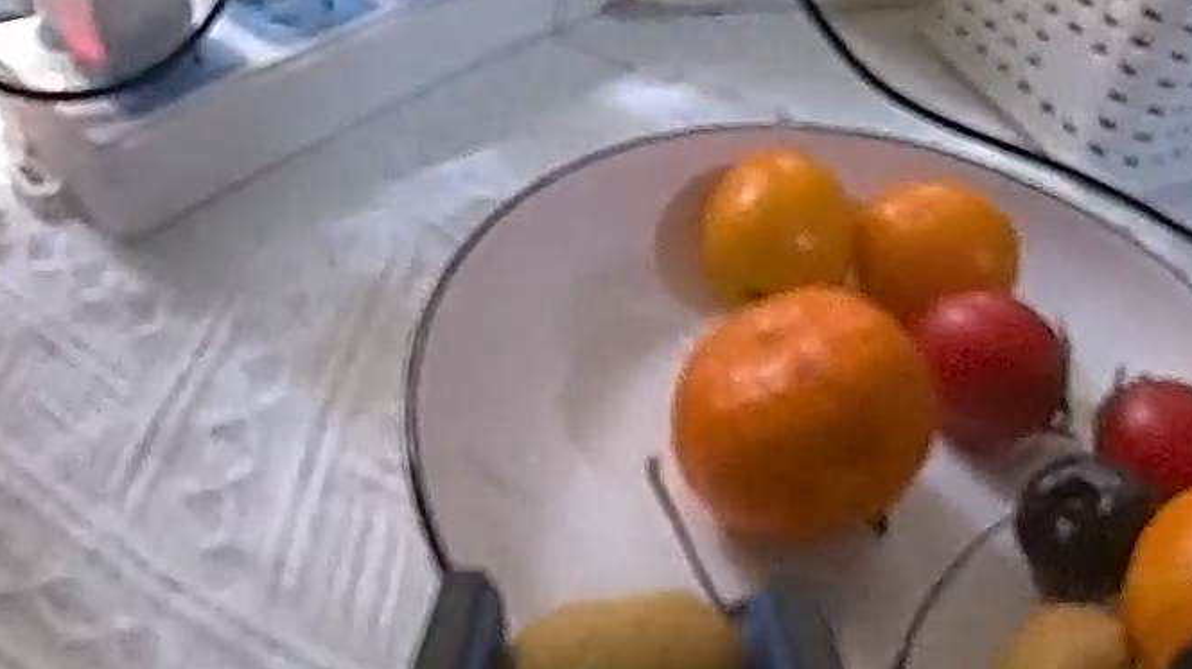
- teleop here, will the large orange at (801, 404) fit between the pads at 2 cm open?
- no
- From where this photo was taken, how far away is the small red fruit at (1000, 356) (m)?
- Estimated at 0.196 m.
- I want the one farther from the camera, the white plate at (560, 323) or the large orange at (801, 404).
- The white plate, I'd say.
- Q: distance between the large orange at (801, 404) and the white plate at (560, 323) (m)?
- About 0.059 m.
